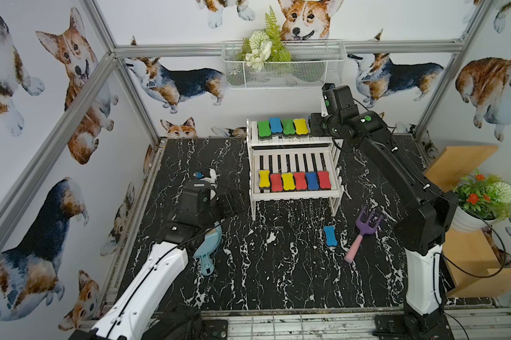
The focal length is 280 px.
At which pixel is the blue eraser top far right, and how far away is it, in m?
(331, 240), 0.918 m
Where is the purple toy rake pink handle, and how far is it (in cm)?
(369, 226), 95.9 cm
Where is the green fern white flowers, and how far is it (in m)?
(260, 45), 0.814 m
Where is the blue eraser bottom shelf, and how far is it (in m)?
(312, 184), 0.896 m
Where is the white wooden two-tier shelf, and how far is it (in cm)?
(285, 163), 97.8 cm
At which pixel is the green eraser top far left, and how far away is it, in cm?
(263, 130), 86.9 cm
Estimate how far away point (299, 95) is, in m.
1.12
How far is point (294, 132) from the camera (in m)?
0.84
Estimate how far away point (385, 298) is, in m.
0.81
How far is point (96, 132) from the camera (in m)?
0.85
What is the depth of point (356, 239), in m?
0.92
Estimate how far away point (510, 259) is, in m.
0.81
